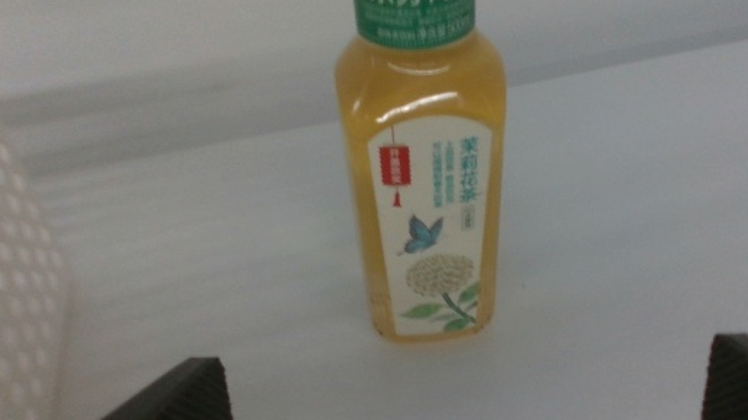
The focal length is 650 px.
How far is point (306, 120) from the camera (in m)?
0.497
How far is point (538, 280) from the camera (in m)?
0.336
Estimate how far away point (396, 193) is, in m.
0.239
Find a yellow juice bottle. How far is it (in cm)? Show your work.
Position in the image: (421, 81)
Edge pixels: (348, 157), (502, 157)
Size in the image = 502 - 348 = 154 px
Real size ≈ 5.6 cm
Depth = focal length * real size / size in the image = 650 * 5.6 / 154 = 23.6 cm
